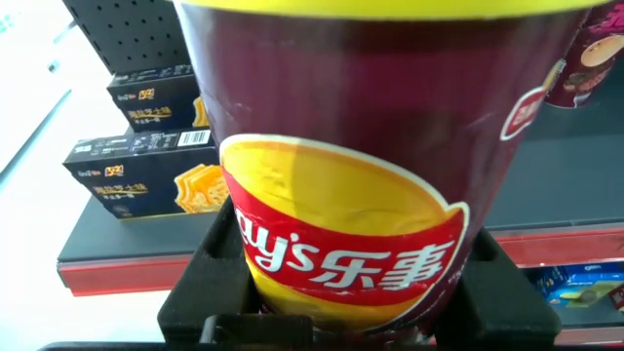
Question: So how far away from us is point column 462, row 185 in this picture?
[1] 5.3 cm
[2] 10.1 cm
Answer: 1

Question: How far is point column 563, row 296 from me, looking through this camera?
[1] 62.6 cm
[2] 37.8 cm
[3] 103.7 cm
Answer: 1

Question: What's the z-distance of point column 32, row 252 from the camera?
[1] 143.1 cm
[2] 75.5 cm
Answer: 1

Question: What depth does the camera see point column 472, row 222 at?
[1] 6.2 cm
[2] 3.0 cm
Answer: 1

